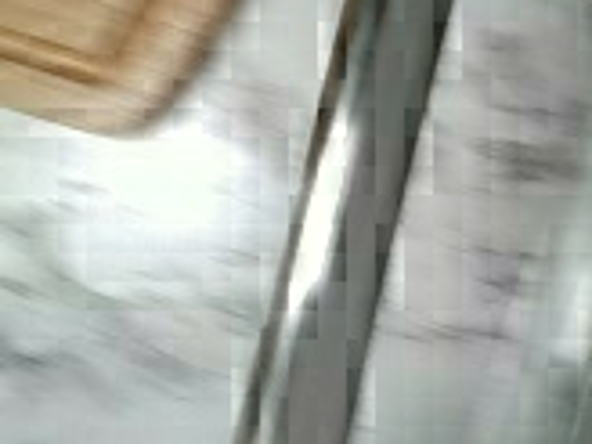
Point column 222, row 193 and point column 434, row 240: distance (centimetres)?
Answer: 7.2
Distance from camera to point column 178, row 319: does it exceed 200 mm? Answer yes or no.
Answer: Yes.
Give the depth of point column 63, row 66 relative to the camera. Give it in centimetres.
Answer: 35.3
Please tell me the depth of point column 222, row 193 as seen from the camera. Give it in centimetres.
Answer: 37.1
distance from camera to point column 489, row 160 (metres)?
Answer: 0.363
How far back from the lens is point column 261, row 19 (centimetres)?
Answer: 36.7
